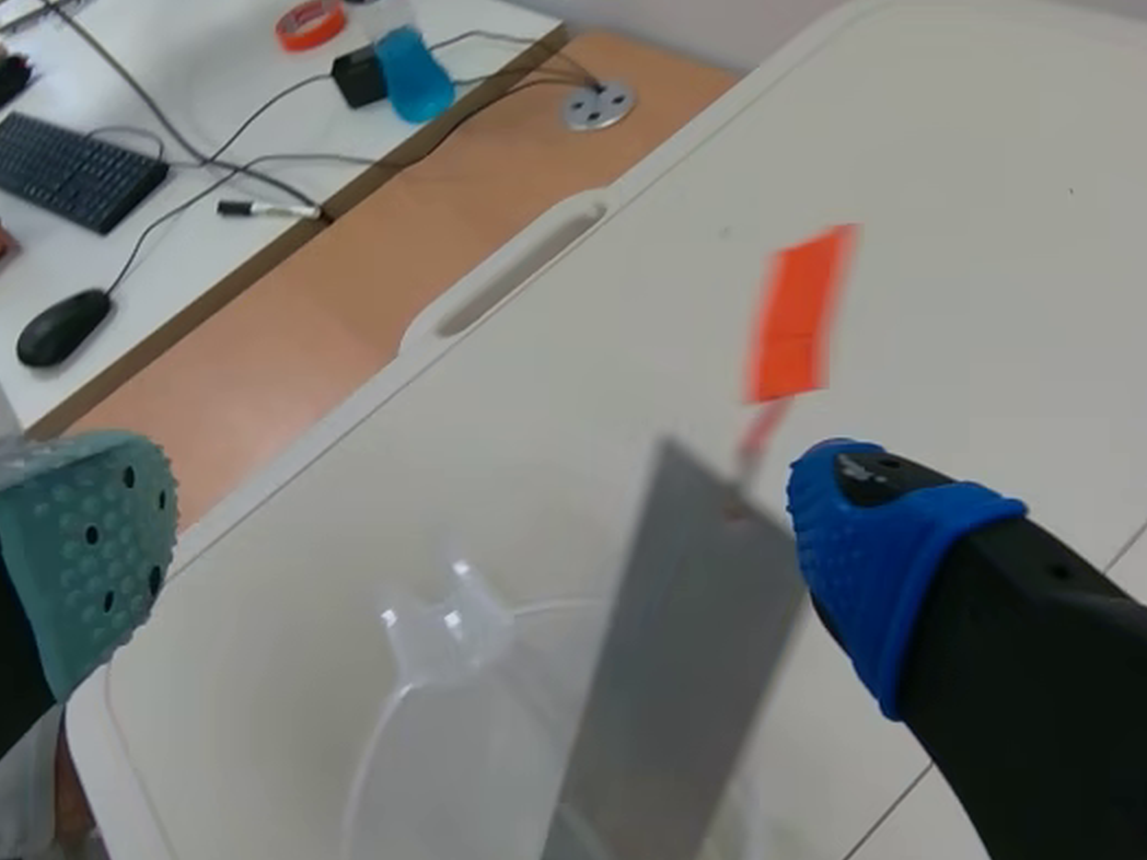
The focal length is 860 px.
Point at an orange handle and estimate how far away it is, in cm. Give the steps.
Location: (800, 316)
Endpoints: (757, 305), (830, 320)
Span in pixels = √((830 - 757)² + (320 - 305)²) = 75 px
Actual span ≈ 3.0 cm
Distance from the camera = focal length × actual span / span in pixels = 860 × 3.0 / 75 = 34.4 cm
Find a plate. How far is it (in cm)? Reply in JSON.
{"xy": [681, 672], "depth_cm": 18.2}
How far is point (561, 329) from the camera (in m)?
0.38
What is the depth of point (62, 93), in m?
1.24
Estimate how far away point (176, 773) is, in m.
0.31
